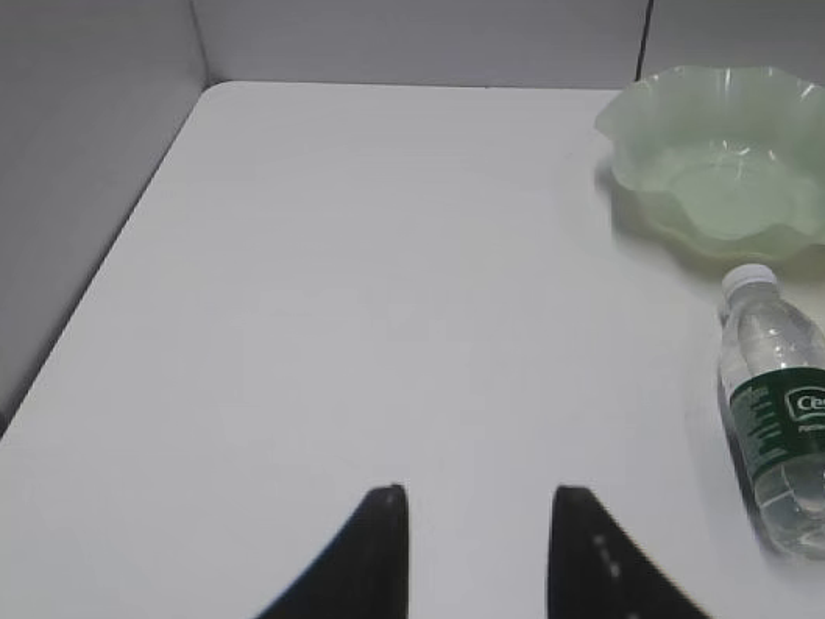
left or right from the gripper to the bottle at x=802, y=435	right
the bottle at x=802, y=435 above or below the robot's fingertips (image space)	above
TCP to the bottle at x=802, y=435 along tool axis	223 millimeters
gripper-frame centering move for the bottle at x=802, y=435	right by 156 millimeters, then down by 97 millimeters
